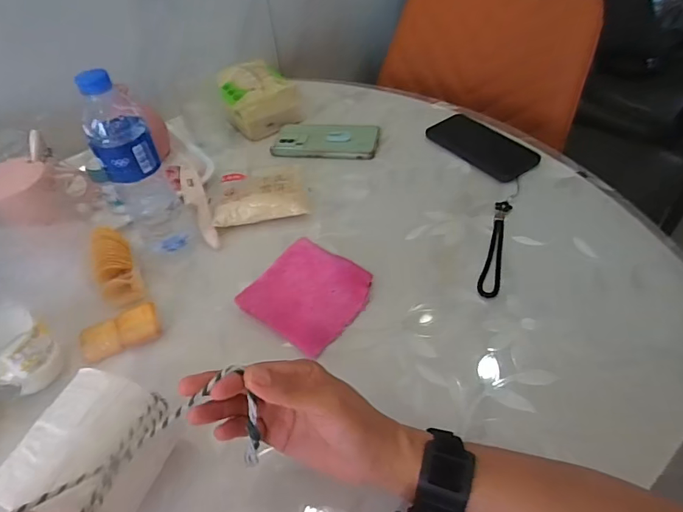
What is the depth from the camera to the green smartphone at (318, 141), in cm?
70.3
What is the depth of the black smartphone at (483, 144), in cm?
65.7
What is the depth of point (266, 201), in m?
0.614
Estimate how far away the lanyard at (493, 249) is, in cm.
53.9
